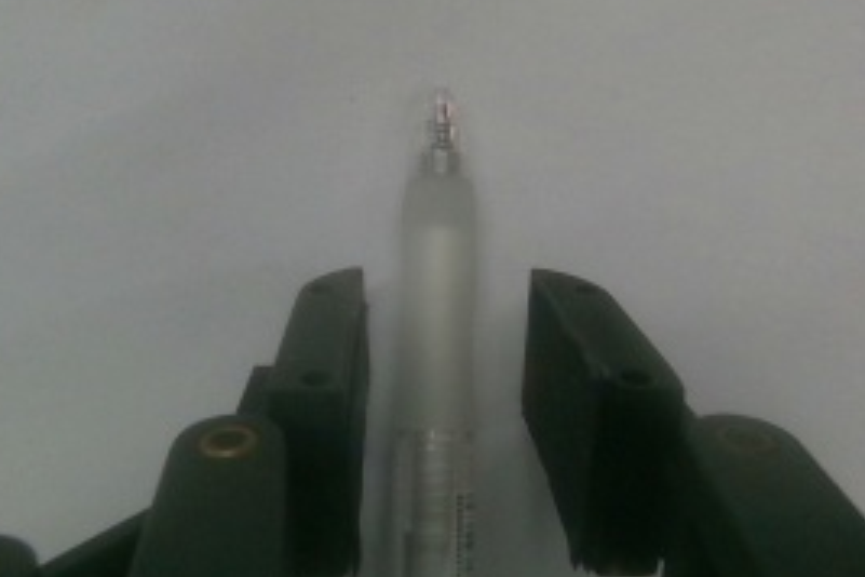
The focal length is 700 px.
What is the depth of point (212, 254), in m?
0.112
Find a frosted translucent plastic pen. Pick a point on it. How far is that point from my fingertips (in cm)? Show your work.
Where the fingertips would meet: at (443, 326), depth: about 11.2 cm
Frosted translucent plastic pen: at (432, 439), depth: about 9.7 cm
Forward = object depth - fingertip depth = 9.7 - 11.2 = -1.5 cm
Right of the fingertips: about -0.3 cm
Down from the fingertips: about 1.5 cm
Total distance = sqrt(forward^2 + right^2 + down^2) = sqrt((-1.5)^2 + (-0.3)^2 + 1.5^2) = 2.1 cm
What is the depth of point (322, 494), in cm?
6.9
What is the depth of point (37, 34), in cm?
11.8
